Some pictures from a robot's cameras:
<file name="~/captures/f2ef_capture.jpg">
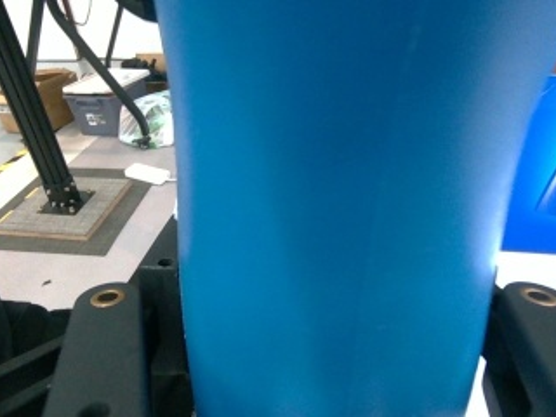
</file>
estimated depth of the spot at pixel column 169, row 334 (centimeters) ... 8
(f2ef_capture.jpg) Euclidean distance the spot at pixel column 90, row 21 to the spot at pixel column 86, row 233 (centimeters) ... 216
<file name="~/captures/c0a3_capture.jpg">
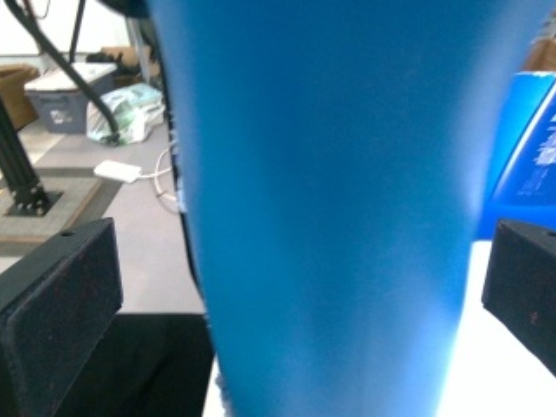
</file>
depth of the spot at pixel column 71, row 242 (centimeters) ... 8
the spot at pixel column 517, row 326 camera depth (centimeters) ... 8
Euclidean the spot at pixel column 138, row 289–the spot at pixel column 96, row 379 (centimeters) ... 89
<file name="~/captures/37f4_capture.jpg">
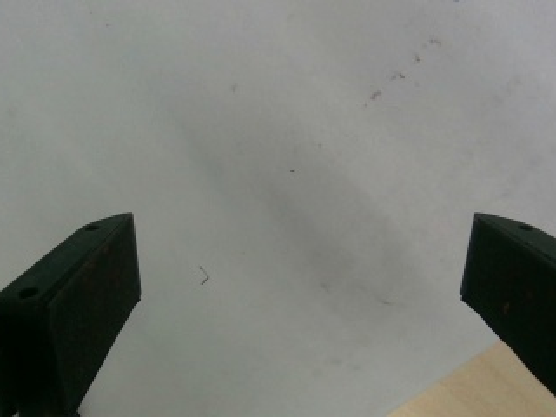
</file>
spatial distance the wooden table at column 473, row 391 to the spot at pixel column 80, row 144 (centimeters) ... 23
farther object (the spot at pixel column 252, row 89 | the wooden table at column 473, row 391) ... wooden table at column 473, row 391
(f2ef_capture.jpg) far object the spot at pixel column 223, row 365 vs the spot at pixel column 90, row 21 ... spot at pixel column 90, row 21
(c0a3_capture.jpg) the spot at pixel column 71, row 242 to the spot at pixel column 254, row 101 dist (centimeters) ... 5
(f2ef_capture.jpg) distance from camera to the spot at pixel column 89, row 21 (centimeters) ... 282
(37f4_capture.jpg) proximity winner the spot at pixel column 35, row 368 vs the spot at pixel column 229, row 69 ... spot at pixel column 35, row 368
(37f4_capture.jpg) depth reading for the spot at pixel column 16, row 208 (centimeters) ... 17
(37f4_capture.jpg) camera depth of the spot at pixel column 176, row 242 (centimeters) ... 17
